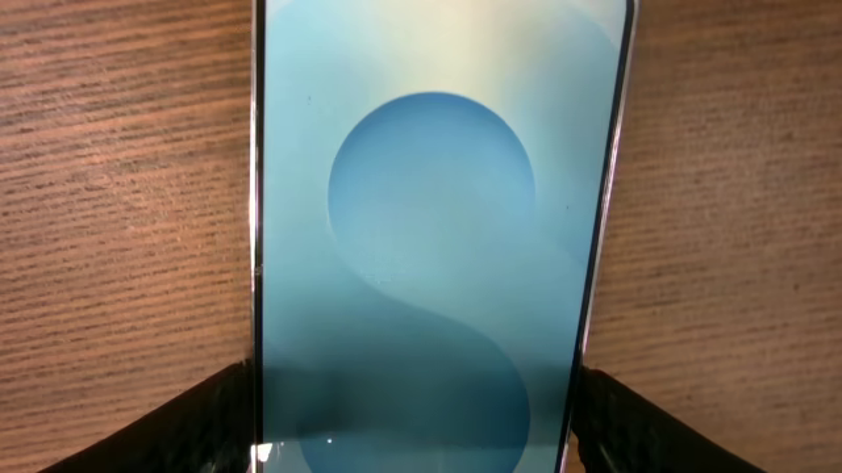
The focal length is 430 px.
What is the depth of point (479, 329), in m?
0.09
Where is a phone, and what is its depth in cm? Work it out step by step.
Pixel: (437, 104)
Edges: (251, 236), (600, 236)
Apparent span = 600 − 251 = 349 px
Physical span ≈ 6.9 cm
Distance from the camera = focal length × physical span / apparent span = 430 × 6.9 / 349 = 8.5 cm
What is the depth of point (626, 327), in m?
0.10
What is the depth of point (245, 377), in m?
0.09
